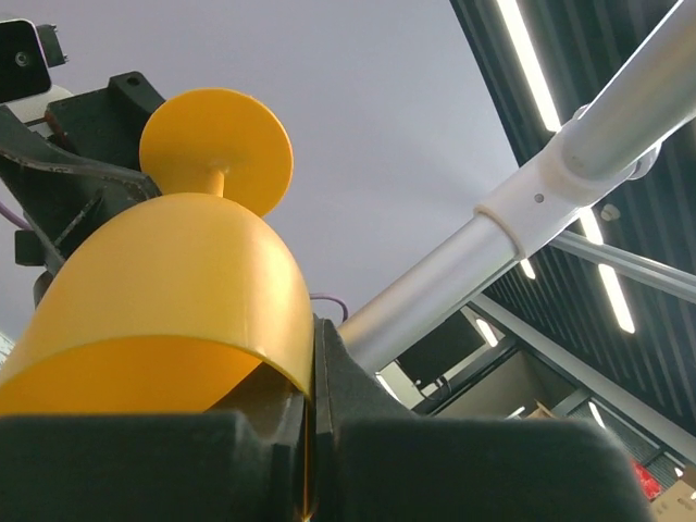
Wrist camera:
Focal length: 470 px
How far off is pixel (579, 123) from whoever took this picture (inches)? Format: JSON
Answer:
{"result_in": 5.4}
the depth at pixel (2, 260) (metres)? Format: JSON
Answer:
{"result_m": 0.739}
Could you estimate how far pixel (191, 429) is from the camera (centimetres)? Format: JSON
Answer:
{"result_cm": 3.3}
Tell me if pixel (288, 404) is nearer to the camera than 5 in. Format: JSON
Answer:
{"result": true}
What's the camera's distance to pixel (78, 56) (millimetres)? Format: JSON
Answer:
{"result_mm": 690}
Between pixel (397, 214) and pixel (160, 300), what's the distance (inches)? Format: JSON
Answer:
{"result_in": 35.2}
